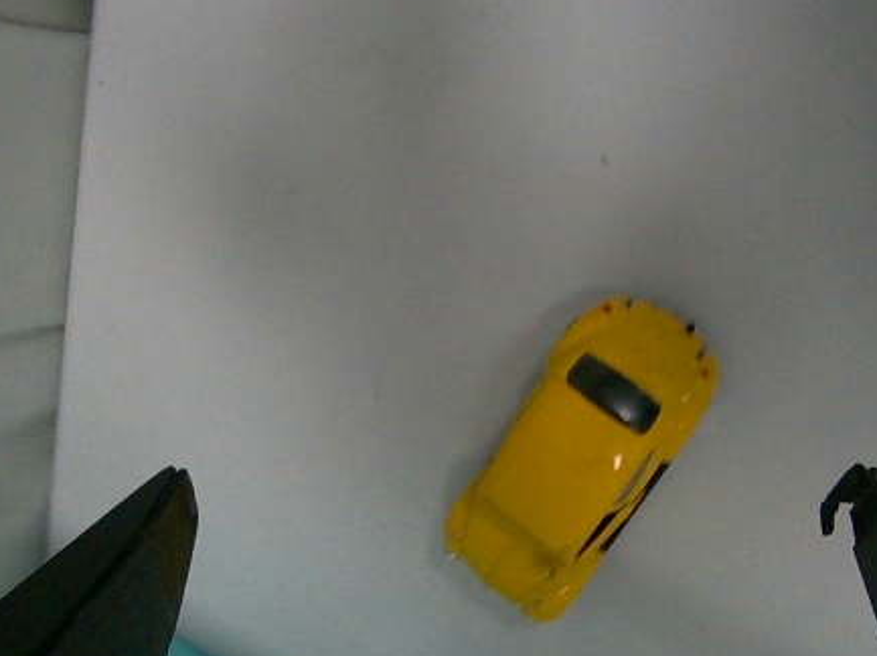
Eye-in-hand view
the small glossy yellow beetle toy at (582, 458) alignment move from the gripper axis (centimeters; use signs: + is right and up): [3.1, -7.5]
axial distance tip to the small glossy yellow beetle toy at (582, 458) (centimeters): 8.9
